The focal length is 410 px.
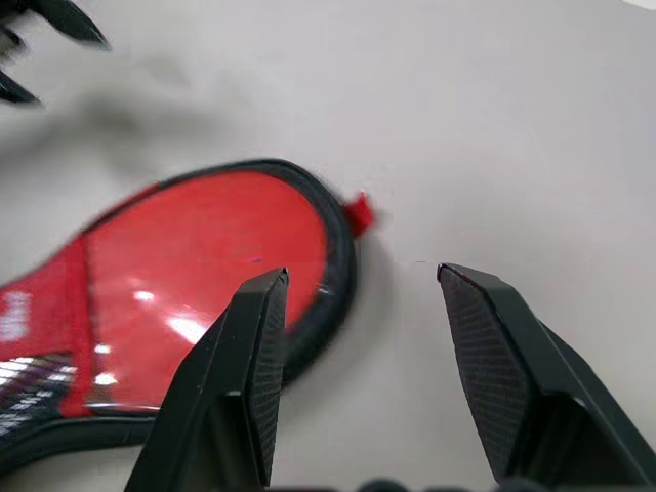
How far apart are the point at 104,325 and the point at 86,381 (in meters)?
0.032

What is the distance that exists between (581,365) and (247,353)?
0.178 ft

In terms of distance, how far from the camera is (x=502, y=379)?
0.223ft

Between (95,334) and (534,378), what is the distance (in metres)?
0.231

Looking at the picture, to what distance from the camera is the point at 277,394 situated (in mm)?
82

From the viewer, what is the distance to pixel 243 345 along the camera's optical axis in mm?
68

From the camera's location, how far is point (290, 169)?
261mm

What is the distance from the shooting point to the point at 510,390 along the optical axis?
0.066m

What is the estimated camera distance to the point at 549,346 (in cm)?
6.6

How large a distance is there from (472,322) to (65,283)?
0.247 metres

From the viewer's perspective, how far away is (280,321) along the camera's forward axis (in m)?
0.088

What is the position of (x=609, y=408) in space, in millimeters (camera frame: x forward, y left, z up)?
(61, -43, -24)

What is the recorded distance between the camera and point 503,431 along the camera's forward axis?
0.070 metres

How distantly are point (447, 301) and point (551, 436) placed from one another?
43mm

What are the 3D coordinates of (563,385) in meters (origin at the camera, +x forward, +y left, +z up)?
(0.060, -0.036, -0.021)

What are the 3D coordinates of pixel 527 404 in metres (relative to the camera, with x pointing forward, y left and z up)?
(0.063, -0.032, -0.024)

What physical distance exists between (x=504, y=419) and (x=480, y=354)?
1.3 cm

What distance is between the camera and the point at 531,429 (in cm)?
6.6
